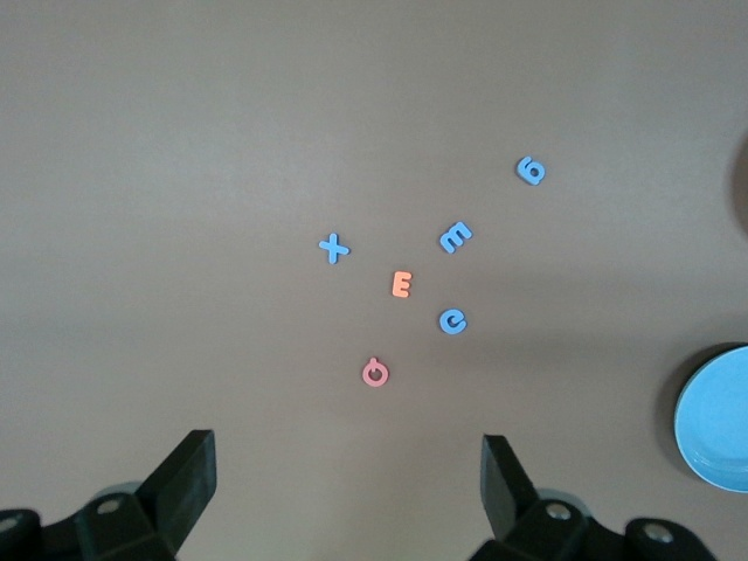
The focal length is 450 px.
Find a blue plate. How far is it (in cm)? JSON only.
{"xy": [713, 403], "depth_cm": 58.7}
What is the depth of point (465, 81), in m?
0.55
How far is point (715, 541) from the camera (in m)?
0.62
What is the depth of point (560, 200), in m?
0.56
